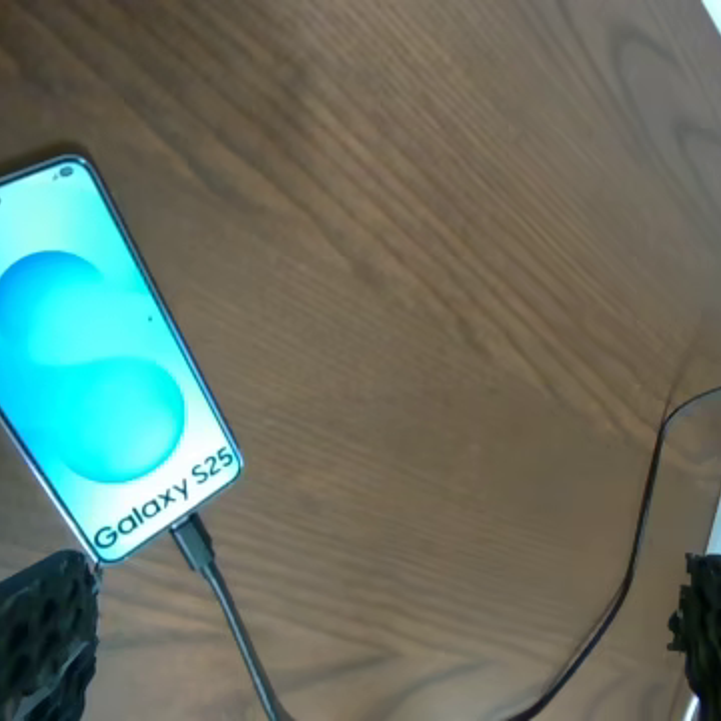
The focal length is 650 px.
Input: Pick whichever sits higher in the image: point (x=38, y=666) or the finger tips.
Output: the finger tips
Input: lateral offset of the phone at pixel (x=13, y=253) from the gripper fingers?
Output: left by 128 millimeters
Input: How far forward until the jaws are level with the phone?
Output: 145 millimeters
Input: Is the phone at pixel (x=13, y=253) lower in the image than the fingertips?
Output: no
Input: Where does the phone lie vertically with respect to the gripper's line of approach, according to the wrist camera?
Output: up by 8 millimeters
